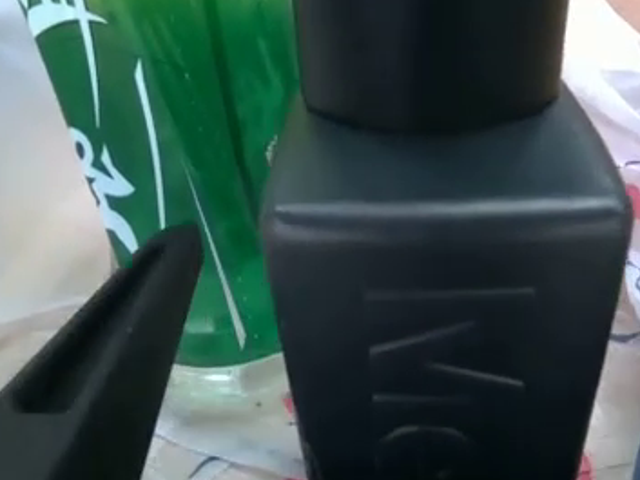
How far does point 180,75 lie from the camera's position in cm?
11.7

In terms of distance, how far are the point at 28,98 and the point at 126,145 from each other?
83 mm

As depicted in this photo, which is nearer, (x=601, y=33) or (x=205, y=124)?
(x=205, y=124)

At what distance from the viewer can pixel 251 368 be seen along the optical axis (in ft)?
0.50

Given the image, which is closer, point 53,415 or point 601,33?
point 53,415

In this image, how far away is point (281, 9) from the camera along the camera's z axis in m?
0.12

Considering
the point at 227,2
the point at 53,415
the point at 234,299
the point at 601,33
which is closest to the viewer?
the point at 53,415

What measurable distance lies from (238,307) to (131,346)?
2.00 inches

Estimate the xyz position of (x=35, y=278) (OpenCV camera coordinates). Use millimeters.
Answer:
(-87, 12, 195)

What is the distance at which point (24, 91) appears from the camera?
188 mm

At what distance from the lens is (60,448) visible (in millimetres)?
71

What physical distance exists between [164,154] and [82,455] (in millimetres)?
65

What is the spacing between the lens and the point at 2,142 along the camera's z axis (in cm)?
19.1

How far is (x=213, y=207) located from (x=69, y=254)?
85 millimetres

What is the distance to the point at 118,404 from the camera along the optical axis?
0.281 feet

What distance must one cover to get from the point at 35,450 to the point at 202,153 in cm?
6.9

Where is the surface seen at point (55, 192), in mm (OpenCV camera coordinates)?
(-81, -14, 196)

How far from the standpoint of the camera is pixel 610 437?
13.2cm

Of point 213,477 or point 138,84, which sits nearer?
point 138,84

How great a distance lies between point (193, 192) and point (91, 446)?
2.46 inches

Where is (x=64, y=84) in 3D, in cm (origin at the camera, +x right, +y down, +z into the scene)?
(-4.9, -3.0, 12.3)

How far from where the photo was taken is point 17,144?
0.631ft

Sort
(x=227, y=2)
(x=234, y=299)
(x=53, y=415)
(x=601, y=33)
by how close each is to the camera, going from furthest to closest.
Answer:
(x=601, y=33) → (x=234, y=299) → (x=227, y=2) → (x=53, y=415)
